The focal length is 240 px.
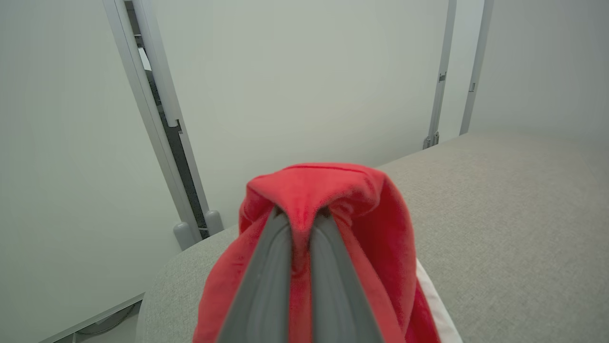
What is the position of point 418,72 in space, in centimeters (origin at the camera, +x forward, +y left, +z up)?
(89.2, -45.4, 38.3)

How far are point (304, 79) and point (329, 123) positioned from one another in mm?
172

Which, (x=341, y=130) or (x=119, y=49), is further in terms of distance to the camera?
(x=341, y=130)

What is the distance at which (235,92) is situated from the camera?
22.13 inches

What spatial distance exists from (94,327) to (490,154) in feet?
3.72

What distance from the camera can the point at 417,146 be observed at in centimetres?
110.1

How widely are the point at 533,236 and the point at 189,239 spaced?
0.72 metres

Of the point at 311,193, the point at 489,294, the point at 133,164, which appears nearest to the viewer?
the point at 311,193

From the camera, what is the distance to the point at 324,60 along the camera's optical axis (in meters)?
0.66

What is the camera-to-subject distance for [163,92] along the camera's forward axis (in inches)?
19.13

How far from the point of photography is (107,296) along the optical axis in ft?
1.84

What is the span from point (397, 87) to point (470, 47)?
1.149 ft

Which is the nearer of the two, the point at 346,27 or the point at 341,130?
the point at 346,27

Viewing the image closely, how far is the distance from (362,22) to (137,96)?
62.5 cm

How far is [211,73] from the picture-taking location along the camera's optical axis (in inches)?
20.41

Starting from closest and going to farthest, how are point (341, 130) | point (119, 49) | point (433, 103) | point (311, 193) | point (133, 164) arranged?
point (311, 193)
point (119, 49)
point (133, 164)
point (341, 130)
point (433, 103)

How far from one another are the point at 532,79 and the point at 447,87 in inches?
11.87

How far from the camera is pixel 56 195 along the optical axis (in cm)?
43.8

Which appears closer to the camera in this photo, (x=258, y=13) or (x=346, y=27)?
(x=258, y=13)

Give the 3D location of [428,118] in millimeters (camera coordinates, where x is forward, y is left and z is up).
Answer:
(1060, -586, 239)

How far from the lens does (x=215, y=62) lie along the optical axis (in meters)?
0.51

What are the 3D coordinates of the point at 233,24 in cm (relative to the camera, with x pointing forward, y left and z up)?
(50.3, 15.2, 32.2)

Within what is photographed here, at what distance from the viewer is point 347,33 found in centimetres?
66.1
